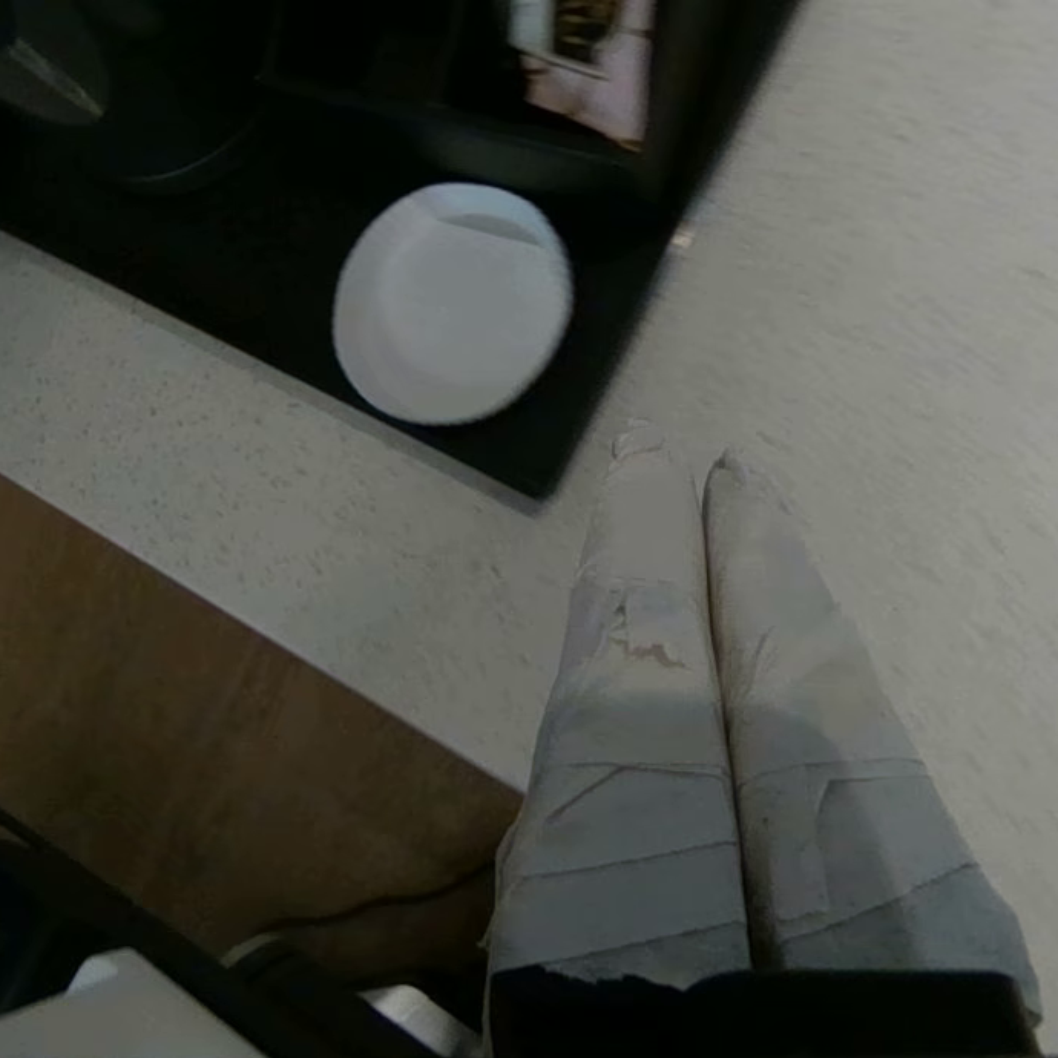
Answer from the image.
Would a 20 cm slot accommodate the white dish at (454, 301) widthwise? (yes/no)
yes
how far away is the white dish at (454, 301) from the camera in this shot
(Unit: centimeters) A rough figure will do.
41 cm
